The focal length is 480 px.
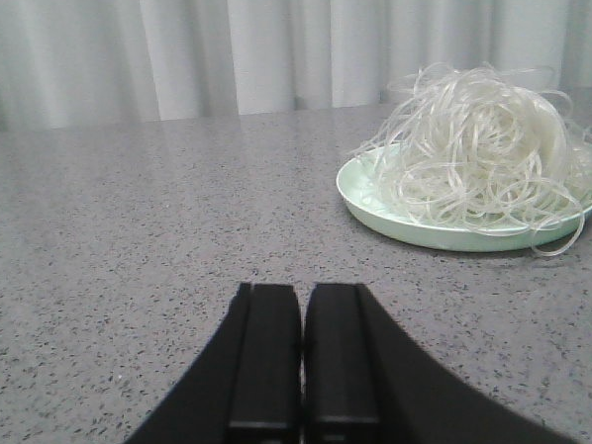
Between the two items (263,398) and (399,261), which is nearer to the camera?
(263,398)

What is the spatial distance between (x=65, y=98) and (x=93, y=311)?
51.9 centimetres

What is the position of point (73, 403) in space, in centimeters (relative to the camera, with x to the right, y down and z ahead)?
(-9.6, 7.8, 21.6)

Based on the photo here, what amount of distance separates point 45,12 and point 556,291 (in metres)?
0.68

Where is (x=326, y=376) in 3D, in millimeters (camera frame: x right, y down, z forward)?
(5, 27, 85)

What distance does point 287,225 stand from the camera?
353mm

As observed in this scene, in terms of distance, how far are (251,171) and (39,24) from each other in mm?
409

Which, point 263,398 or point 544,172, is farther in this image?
point 544,172

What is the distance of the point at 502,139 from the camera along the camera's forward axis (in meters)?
0.29

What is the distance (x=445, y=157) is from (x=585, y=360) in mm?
145

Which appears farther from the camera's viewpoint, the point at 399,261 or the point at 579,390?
the point at 399,261

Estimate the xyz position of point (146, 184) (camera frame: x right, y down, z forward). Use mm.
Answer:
(-141, -36, 460)

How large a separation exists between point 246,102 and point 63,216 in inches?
13.67

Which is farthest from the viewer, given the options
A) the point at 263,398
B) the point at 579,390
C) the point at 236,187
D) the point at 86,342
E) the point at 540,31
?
the point at 540,31

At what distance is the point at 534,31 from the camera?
644 mm

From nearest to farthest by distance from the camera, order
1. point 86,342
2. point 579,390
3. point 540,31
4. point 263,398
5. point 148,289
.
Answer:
point 263,398
point 579,390
point 86,342
point 148,289
point 540,31

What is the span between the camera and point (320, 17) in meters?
0.66

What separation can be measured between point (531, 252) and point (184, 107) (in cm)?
53.7

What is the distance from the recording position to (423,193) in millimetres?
324

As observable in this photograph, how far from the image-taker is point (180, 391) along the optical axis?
0.248ft

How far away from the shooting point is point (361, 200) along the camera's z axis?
14.54 inches

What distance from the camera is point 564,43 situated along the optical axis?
0.65 meters

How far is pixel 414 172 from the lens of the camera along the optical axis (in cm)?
33.5
